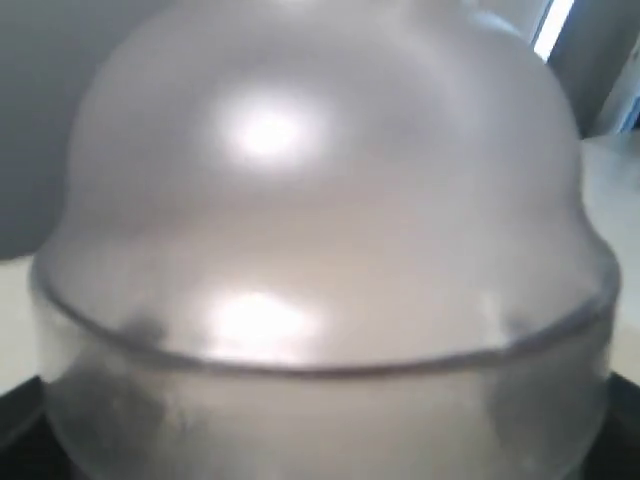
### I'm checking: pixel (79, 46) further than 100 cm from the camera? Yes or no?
no

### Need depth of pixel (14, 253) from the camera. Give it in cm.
82.0 cm from the camera.

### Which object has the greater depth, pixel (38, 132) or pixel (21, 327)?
Pixel (38, 132), by depth.

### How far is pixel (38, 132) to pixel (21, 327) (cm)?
It's about 41.9 cm.

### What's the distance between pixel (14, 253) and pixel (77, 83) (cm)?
Close to 30.0 cm.

